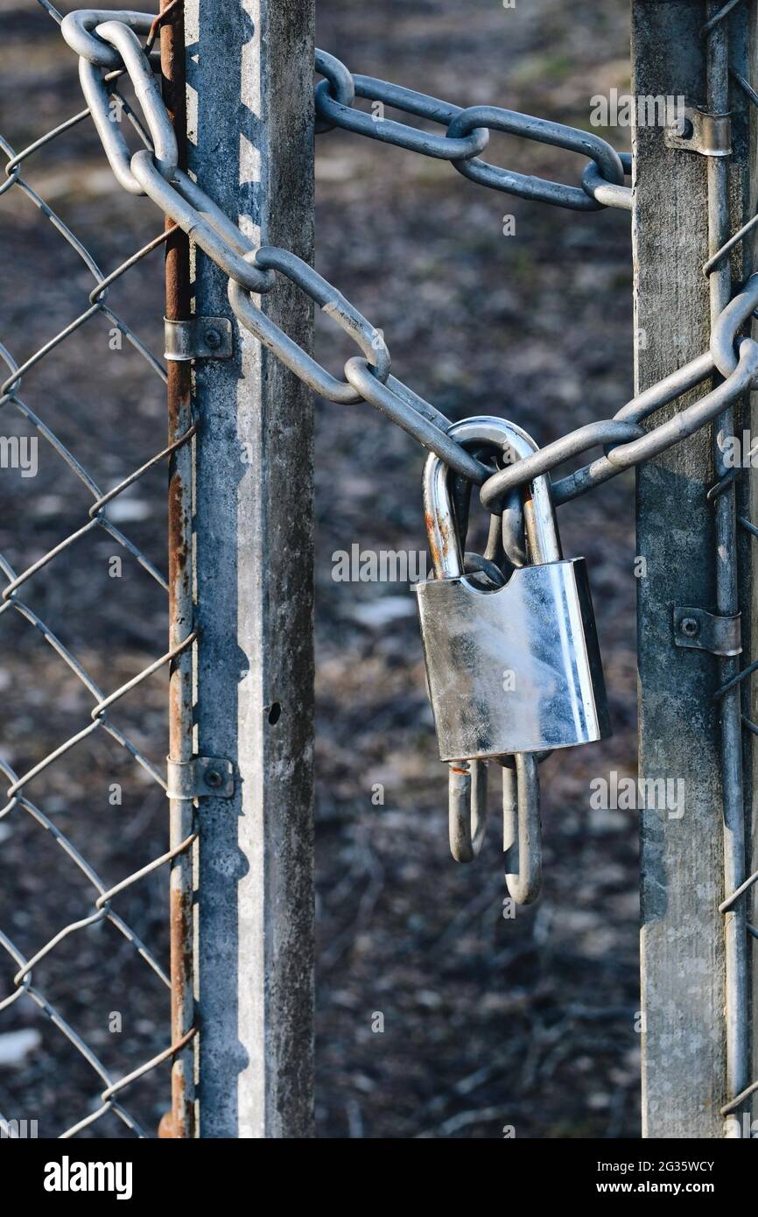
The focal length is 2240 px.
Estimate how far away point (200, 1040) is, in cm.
69.9
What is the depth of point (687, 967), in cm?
66.3
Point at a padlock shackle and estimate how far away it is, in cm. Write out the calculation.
Pixel: (445, 502)
Endpoints: (461, 577), (496, 418)
Span in the image = √((496 - 461)² + (577 - 418)²) = 163 px
Actual span ≈ 4.6 cm
Depth = focal length · actual span / span in the image = 2240 · 4.6 / 163 = 63.2 cm
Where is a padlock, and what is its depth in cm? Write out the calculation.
Pixel: (508, 628)
Endpoints: (476, 418), (527, 749)
Span in the image = √((527 - 476)² + (749 - 418)²) = 335 px
Actual span ≈ 9.4 cm
Depth = focal length · actual span / span in the image = 2240 · 9.4 / 335 = 62.9 cm
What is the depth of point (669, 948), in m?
0.664
